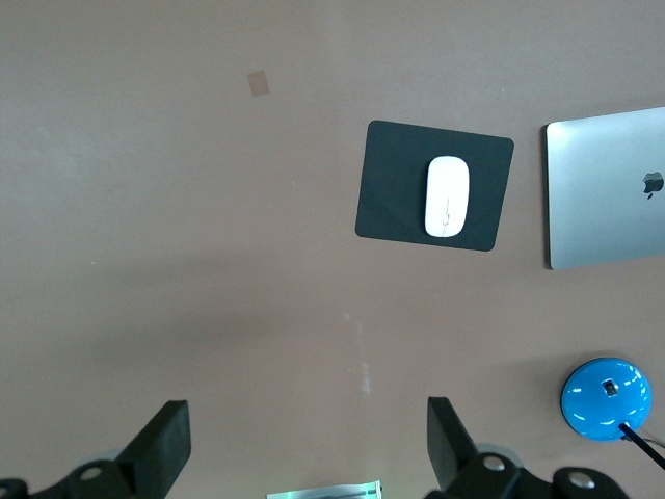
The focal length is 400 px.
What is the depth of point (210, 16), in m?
0.515
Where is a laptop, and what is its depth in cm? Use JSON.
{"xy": [606, 160], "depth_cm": 56.5}
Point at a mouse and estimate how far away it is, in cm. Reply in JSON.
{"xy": [447, 203], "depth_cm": 56.1}
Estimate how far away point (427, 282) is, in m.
0.601
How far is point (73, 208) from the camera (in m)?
0.561
